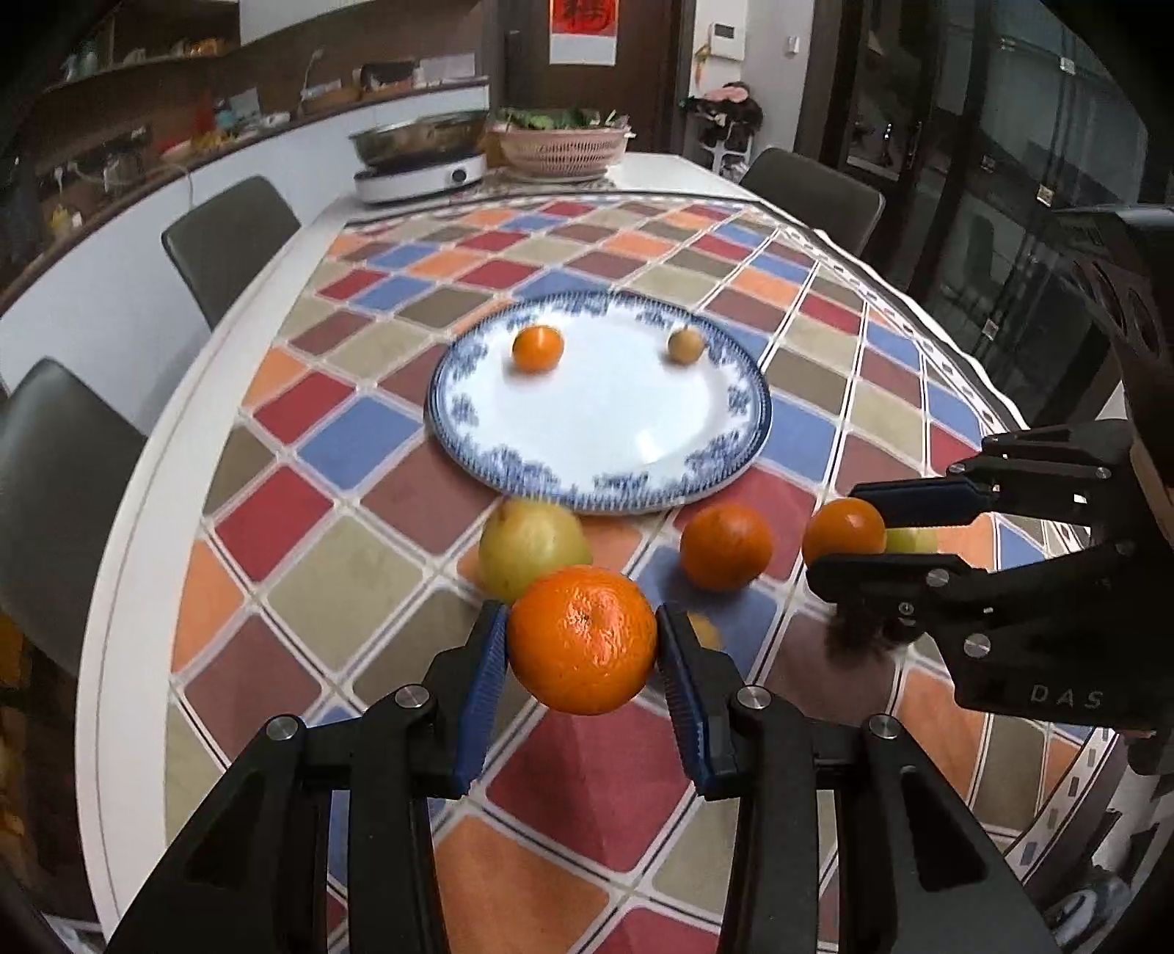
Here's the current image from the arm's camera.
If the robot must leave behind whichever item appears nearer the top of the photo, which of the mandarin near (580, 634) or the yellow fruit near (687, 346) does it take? the mandarin
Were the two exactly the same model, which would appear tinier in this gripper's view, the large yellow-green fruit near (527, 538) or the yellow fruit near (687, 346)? the yellow fruit
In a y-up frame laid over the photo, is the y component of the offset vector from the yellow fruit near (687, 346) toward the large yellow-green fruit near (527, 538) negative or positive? negative
